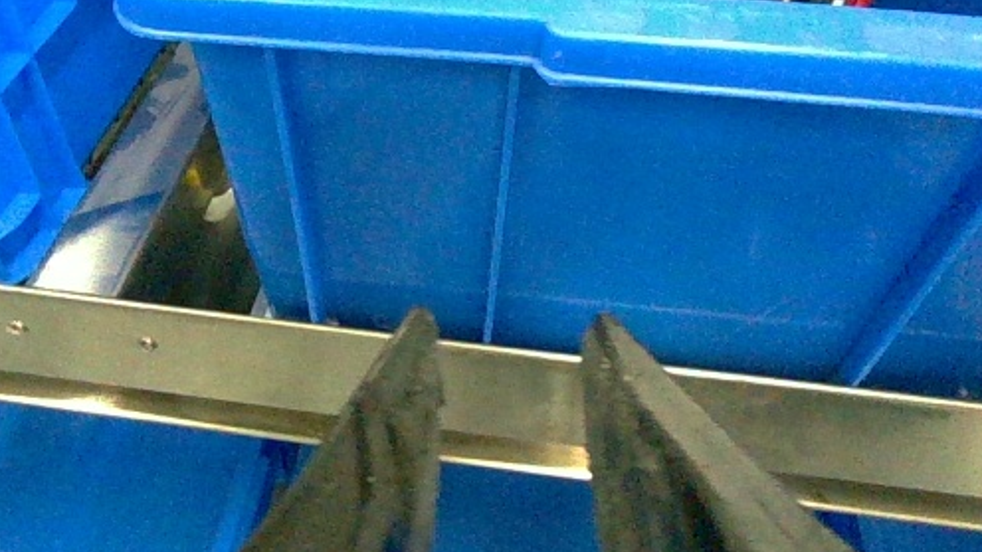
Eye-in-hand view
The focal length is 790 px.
The blue box located at (x=800, y=190) sits 157 mm from the gripper's fingertips.
